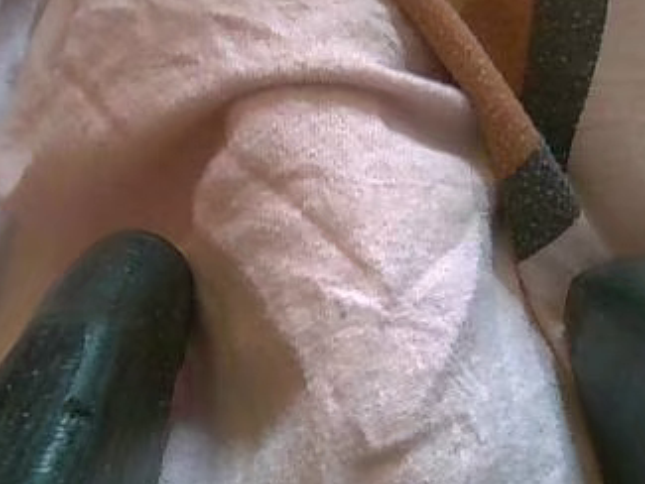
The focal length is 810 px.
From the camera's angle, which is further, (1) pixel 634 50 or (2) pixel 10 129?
(2) pixel 10 129

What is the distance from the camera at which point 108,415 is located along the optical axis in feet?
0.23

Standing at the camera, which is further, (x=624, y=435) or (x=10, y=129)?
(x=10, y=129)

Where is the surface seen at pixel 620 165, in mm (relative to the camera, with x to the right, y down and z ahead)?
(38, -10, 103)

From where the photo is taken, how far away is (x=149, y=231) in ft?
0.34

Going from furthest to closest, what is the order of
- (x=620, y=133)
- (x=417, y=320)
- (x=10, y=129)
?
(x=10, y=129), (x=620, y=133), (x=417, y=320)

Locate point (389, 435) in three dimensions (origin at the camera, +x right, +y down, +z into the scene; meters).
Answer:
(0.006, 0.018, 0.076)

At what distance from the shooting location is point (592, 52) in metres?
0.10

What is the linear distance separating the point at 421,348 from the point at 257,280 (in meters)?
0.02

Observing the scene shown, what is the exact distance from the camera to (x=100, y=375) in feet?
0.24

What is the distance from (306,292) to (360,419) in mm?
15

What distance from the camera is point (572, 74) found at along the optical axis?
0.340 feet

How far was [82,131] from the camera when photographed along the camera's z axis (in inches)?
4.15

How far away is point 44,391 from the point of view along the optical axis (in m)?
0.07

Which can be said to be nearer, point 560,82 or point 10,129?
point 560,82

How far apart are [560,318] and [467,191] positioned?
0.02m

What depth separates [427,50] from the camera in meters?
0.10

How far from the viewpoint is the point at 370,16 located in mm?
102

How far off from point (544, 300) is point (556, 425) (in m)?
0.02

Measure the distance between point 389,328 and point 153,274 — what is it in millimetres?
30

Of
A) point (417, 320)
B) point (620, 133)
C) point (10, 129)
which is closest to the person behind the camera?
point (417, 320)

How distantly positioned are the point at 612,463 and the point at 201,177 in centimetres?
5.8

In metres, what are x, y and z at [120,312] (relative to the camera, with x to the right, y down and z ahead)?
(-0.021, 0.007, 0.083)
